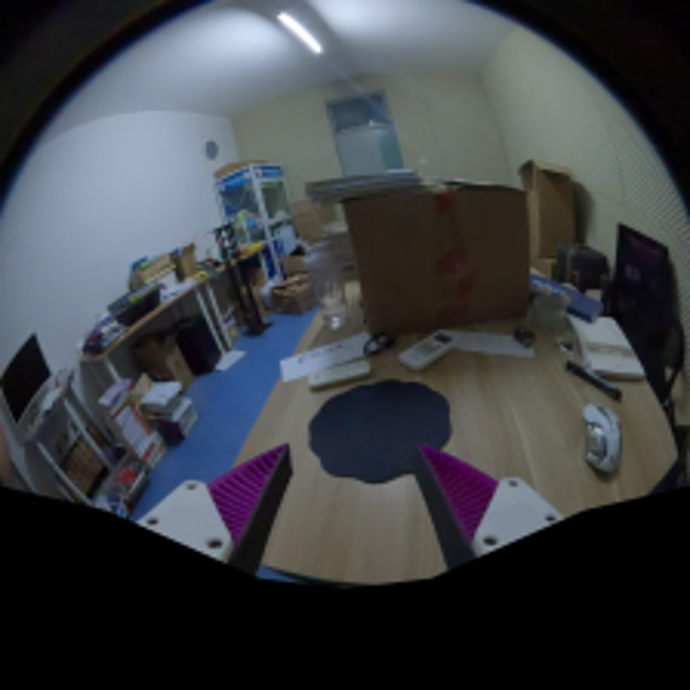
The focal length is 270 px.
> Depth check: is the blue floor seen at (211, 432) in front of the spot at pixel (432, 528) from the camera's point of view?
No.
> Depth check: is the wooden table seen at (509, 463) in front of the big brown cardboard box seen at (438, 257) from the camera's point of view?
Yes.
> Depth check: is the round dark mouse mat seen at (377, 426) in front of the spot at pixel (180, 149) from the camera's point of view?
Yes.
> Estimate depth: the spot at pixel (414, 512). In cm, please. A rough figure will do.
26 cm.
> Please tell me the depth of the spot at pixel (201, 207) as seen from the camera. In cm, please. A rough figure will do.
267 cm.
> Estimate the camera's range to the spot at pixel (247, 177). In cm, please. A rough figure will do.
274 cm.
